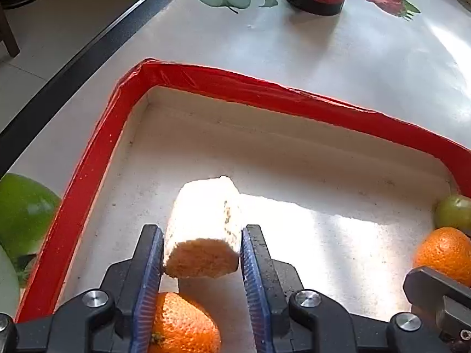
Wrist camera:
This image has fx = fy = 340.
Prompt: Give me the range from the camera to the larger pale chunk. Measure in centimetres. No need to be exact. Number only.
Response: 10

Prompt: The larger pale chunk less wide than 1 cm?
Response: nope

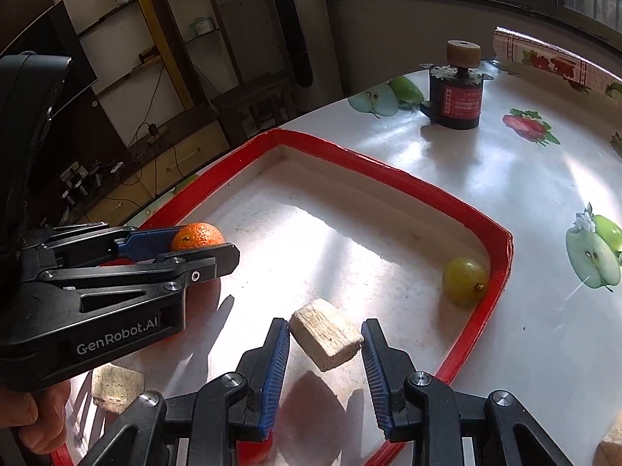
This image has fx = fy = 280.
Prompt: Give me the range from the camera to the red-rimmed white tray. Measure in centimetres. No need to be exact. Number only.
Response: 19

Prompt: The pale chunk at (327, 336) less wide than 1 cm?
Response: nope

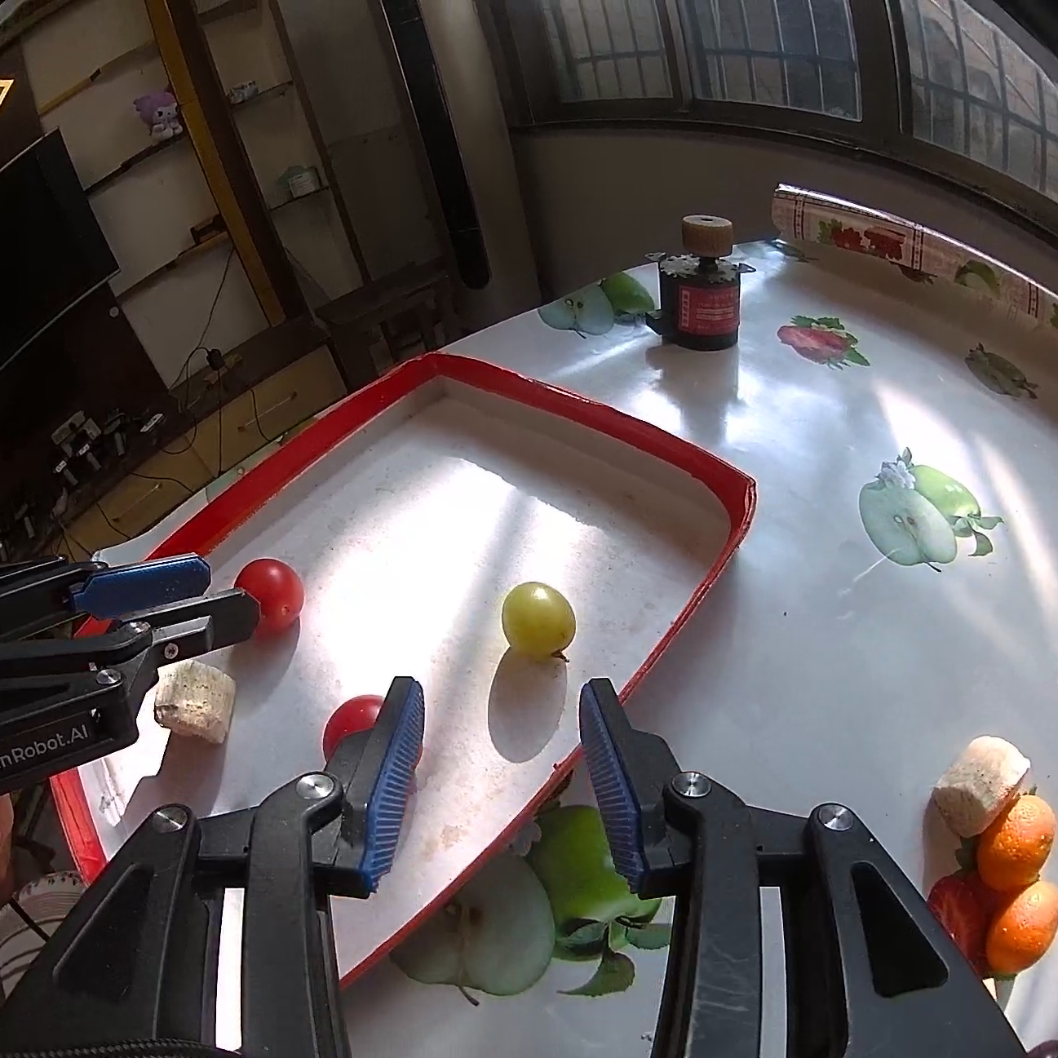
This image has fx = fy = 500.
Prompt: Give me the range from the camera to the red-rimmed tray. Measure in centimetres. No need to be exact. Number only.
Response: 25

Prompt: The green grape less wide than 4 cm?
Response: yep

